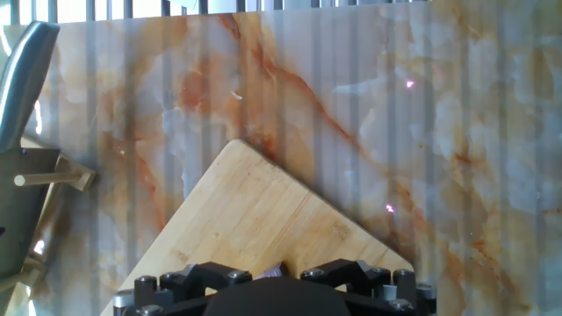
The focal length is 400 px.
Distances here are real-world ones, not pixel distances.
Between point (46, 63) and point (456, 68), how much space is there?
1.294ft

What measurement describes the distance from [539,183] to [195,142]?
0.37 meters

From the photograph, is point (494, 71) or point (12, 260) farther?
point (494, 71)

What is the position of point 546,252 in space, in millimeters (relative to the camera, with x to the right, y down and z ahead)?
(281, 105, 425)

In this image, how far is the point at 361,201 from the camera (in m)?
0.42

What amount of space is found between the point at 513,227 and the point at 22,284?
52.1 cm

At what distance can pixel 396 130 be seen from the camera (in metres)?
0.42

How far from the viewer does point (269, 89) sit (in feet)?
1.38

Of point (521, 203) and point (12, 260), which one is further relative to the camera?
point (521, 203)

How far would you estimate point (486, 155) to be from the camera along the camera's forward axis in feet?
1.39

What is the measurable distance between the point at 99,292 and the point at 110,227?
6.8cm

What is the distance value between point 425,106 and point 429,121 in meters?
0.02

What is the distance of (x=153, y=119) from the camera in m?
0.42

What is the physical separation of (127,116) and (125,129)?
0.01 m

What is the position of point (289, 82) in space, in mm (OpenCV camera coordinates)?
(6, -77, 421)

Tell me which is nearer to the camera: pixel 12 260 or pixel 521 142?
pixel 12 260

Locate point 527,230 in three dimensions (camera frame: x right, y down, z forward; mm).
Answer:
(260, 81, 425)

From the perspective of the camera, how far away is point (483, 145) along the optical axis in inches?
16.71

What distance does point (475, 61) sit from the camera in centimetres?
42.4

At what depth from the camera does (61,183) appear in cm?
41.7

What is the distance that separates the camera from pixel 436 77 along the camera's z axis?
1.390ft
